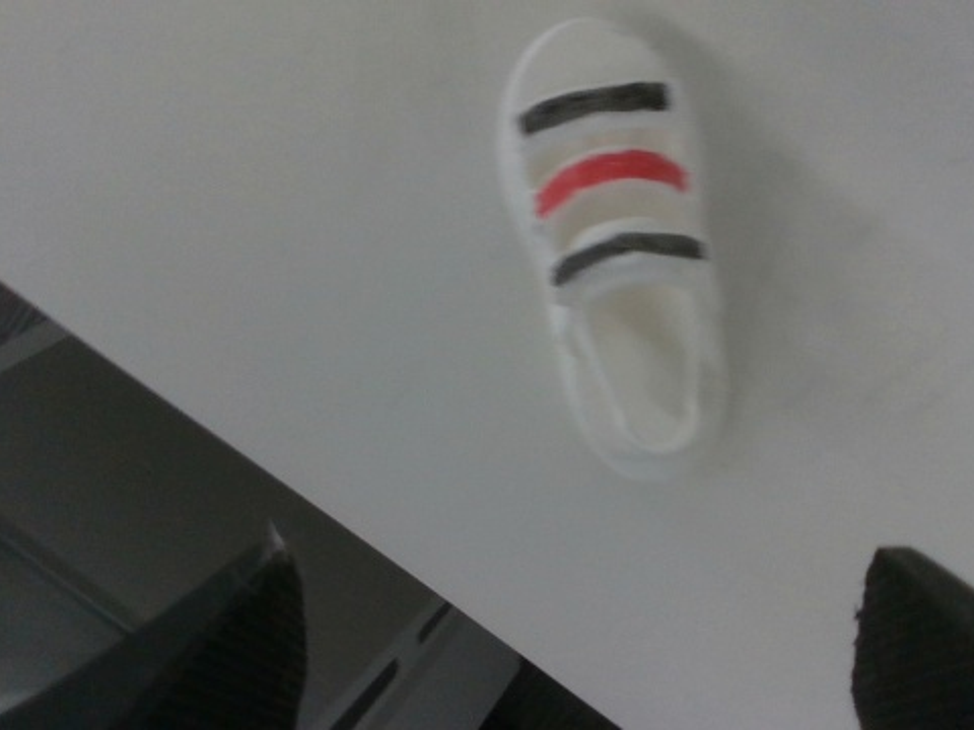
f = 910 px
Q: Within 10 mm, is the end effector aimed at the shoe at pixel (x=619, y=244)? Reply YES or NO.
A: NO
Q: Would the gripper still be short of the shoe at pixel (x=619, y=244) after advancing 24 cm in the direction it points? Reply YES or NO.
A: NO
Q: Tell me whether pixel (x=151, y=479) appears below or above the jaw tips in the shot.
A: above
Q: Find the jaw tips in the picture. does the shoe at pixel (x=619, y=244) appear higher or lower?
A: higher
